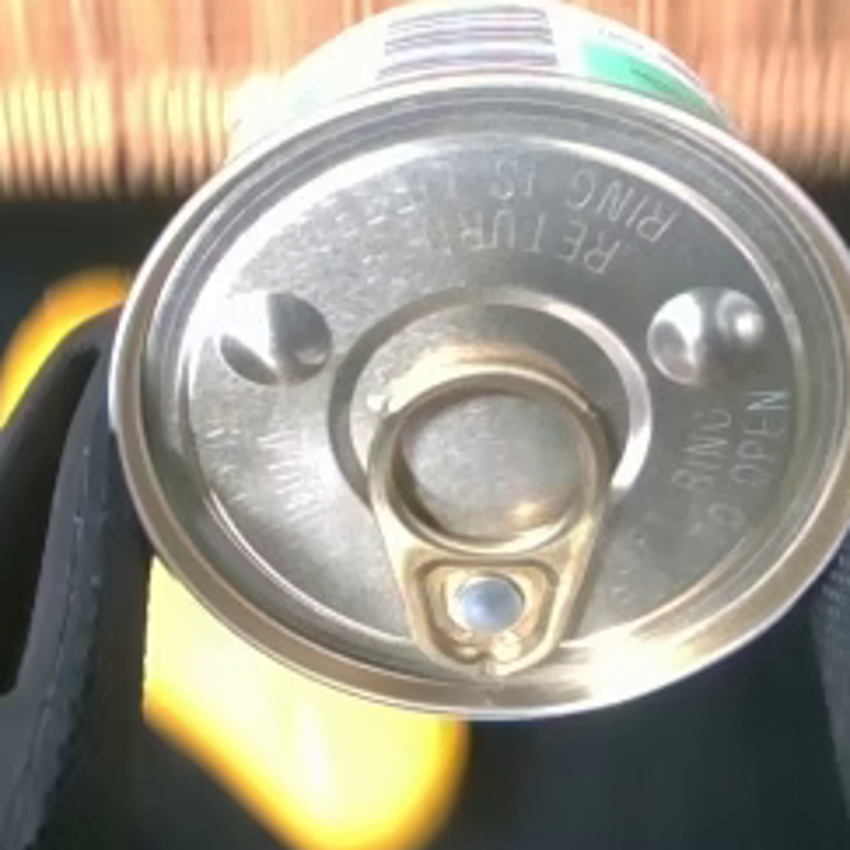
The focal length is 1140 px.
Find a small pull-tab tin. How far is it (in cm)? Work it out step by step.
Location: (487, 582)
Opposite edges: (369, 483), (592, 541)
Size in the image = √((592 - 369)² + (541 - 483)²) = 230 px
Real size ≈ 2.2 cm
Depth = focal length × real size / size in the image = 1140 × 2.2 / 230 = 10.9 cm
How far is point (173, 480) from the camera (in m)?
0.112
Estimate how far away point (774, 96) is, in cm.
16.0
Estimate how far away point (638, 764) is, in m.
0.243
